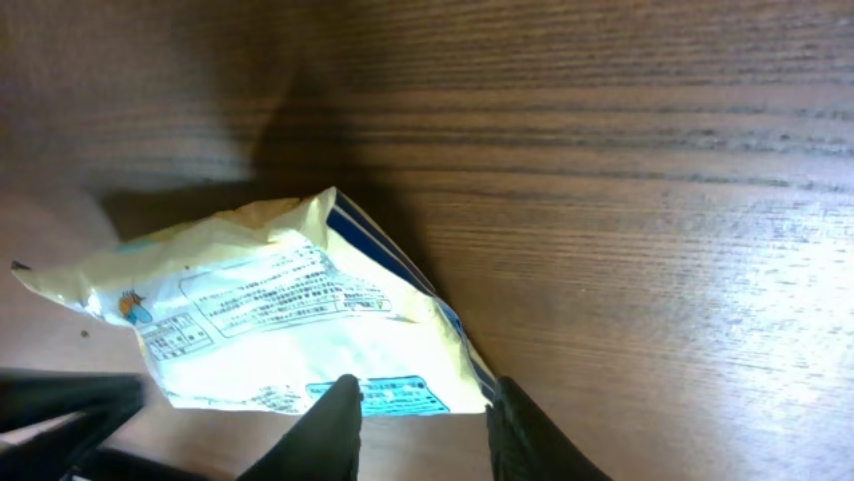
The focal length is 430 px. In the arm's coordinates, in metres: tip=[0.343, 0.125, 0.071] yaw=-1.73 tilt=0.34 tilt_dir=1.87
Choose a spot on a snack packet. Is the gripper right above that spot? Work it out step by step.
Snack packet: at (271, 298)
Spot straight below the gripper: (491, 220)
Error right in the image ≈ -0.075 m
Error up in the image ≈ -0.027 m
Image right, in the arm's axes = (cos(yaw), sin(yaw)) = (cos(-1.73), sin(-1.73)) = (-0.159, -0.987)
Image up, in the arm's axes = (-sin(yaw), cos(yaw)) = (0.987, -0.159)
Move = error right × image right + error up × image up = -0.075 × (-0.159, -0.987) + (-0.027) × (0.987, -0.159) = (-0.015, 0.078) m
New position = tip + move = (0.343, 0.125) + (-0.015, 0.078) = (0.328, 0.203) m
Distance to move = √((-0.015)² + 0.078²) = 0.079 m
Lined up (within 0.02 m)? 0.079 ≥ 0.02, so no
